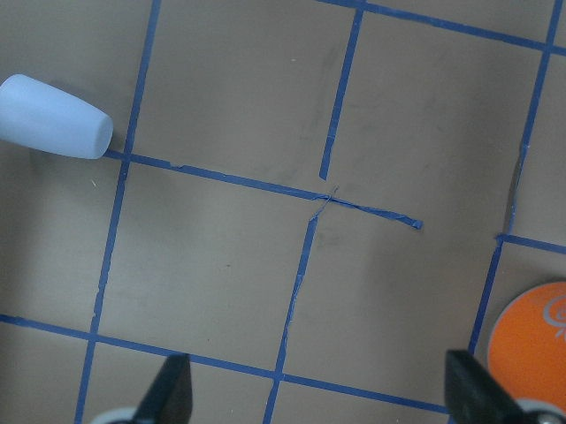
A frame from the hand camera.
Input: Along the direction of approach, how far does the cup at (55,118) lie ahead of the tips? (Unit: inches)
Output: 11.5
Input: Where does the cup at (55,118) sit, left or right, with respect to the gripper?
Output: left
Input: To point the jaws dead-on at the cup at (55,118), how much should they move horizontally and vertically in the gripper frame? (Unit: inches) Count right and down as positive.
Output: -10.3, -5.1
